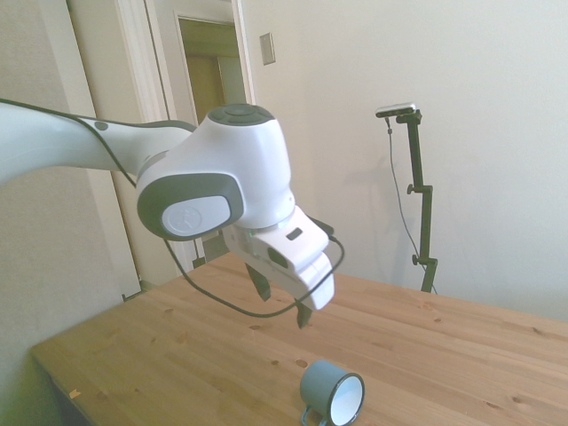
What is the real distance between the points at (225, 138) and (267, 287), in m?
0.319
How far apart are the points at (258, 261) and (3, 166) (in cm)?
31.3
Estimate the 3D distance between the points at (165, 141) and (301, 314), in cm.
30.6
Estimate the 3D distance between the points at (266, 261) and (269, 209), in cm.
10.8
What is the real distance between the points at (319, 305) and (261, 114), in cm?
24.7
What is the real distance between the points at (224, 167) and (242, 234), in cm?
10.5
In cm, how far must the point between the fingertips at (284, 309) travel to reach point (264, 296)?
4.2
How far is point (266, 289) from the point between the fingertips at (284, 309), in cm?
4.5
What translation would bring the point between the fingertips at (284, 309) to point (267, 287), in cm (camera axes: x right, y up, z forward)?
-2.9, 3.3, 1.3
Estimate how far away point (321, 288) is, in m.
0.439
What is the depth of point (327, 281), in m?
0.445
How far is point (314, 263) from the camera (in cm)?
43.0
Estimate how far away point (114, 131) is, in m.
0.418
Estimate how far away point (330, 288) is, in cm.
45.4
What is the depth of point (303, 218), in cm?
44.5
